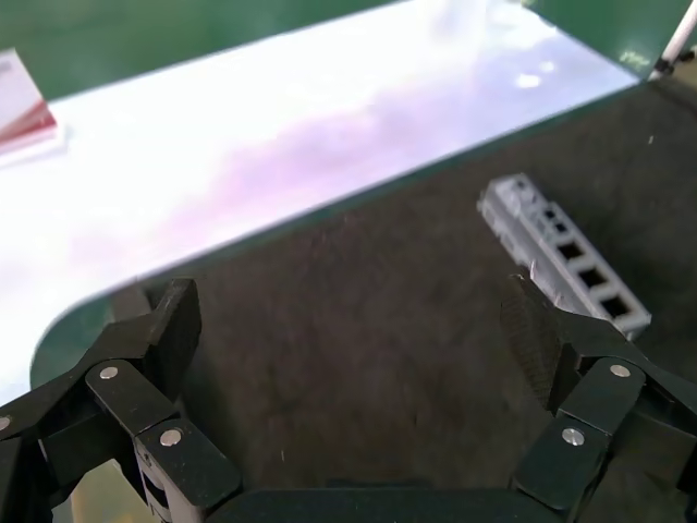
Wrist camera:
**Estimate the distance from the camera to the point at (430, 462). (in centimetres)**
26.2

**Depth order question: does the point at (254, 140) come after the point at (151, 459) going away from the camera? Return a boolean.**
true

**Tell me the distance from the viewpoint to the point at (695, 373). (in centimetres)**
29.5

